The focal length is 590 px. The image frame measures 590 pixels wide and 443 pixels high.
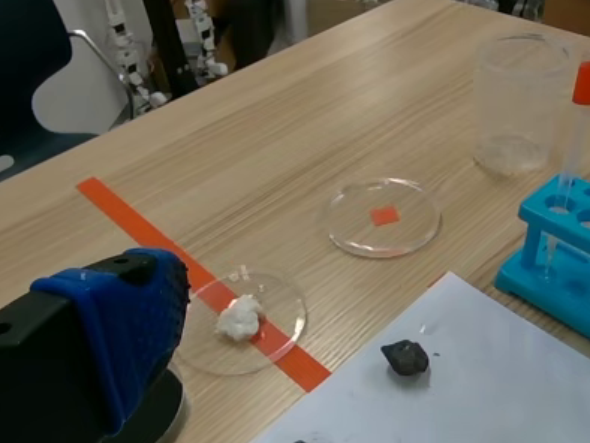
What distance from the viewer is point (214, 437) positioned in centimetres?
33.5

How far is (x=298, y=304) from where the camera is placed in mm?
405

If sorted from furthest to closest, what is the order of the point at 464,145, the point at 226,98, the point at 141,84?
the point at 141,84, the point at 226,98, the point at 464,145

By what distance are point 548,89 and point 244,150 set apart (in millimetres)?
273

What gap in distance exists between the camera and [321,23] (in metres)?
2.42

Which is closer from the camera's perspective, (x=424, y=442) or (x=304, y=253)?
(x=424, y=442)

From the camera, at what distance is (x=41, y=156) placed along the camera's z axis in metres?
1.18

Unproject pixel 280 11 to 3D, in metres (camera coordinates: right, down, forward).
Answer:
(-0.055, -0.918, 2.690)

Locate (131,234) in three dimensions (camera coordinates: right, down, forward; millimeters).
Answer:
(-131, 11, 491)

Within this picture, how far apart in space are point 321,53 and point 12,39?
0.63m

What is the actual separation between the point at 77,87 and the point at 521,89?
5.703 feet

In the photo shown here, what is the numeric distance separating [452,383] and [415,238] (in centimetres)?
13.2

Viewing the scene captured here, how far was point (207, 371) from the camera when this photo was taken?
1.221ft

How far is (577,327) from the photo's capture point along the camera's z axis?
0.35 m

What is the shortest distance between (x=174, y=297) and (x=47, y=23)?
1119 millimetres

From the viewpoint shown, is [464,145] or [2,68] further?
[2,68]

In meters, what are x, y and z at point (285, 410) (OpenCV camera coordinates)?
(-0.006, 0.112, 0.341)

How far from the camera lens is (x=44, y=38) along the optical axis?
110.2 centimetres

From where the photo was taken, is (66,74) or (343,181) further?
(66,74)

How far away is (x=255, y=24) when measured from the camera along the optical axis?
242.8cm

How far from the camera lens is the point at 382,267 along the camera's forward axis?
0.42 m

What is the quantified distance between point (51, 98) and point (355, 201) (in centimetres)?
161.9

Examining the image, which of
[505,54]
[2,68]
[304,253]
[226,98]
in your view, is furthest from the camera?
[2,68]
